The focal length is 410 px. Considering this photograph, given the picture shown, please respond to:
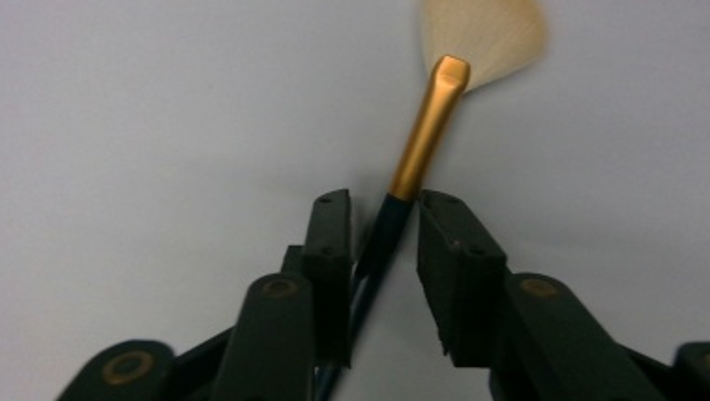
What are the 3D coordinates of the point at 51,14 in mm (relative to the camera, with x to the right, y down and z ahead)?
(-83, -51, 110)

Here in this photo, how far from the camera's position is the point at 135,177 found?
11.6 cm

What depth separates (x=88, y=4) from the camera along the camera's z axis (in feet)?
0.354

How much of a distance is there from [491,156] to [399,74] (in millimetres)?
31

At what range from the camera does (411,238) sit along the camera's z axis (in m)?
0.105

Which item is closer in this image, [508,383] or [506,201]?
[508,383]

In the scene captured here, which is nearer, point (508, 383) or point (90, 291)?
point (508, 383)

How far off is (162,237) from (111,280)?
2.4 centimetres

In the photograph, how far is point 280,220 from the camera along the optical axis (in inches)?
4.45

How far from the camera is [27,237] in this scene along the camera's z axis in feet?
0.413

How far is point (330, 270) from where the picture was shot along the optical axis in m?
0.066

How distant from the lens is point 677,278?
0.334 feet

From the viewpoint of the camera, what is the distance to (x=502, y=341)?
0.223ft

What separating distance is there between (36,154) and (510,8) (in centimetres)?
13.7

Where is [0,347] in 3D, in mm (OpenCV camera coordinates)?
(-121, 50, 136)

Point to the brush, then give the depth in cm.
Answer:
(428, 130), 9.8 cm
